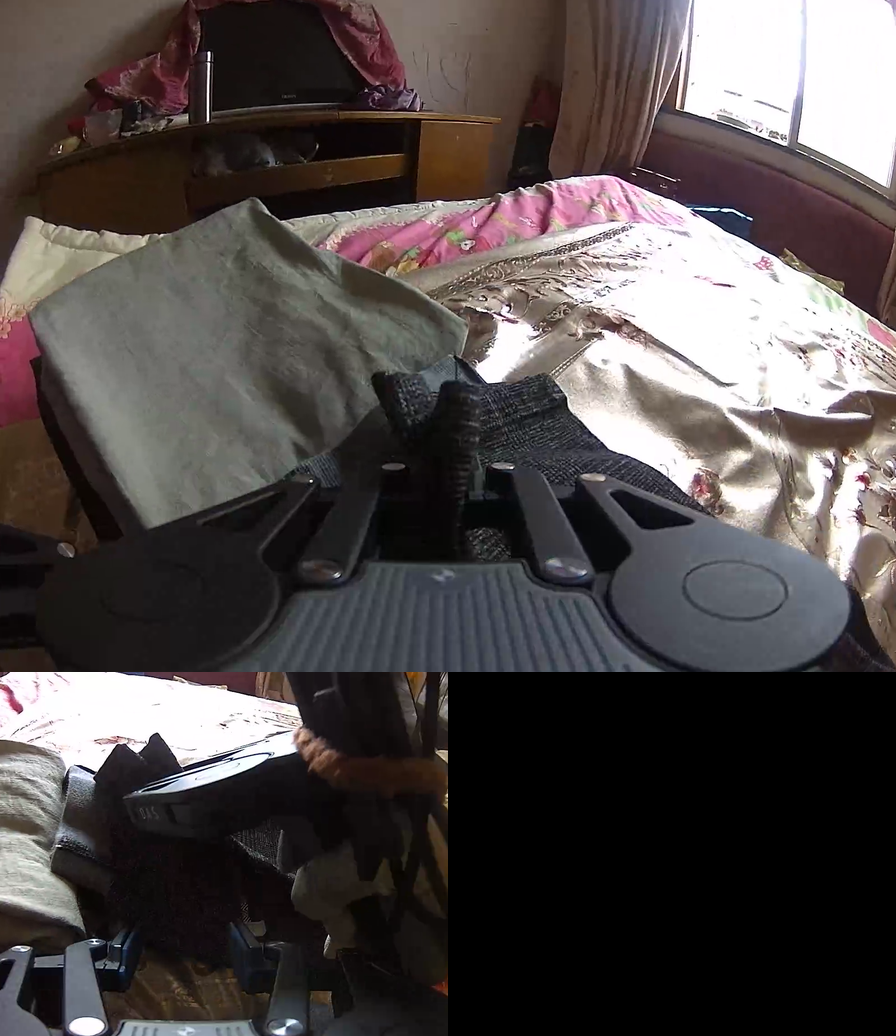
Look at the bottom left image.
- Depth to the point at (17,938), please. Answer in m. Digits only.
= 0.123
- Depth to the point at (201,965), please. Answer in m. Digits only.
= 0.215
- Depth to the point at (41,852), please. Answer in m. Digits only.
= 0.189
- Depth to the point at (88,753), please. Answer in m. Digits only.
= 0.376
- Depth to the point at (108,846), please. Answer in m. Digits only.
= 0.208
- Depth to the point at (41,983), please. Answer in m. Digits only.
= 0.082
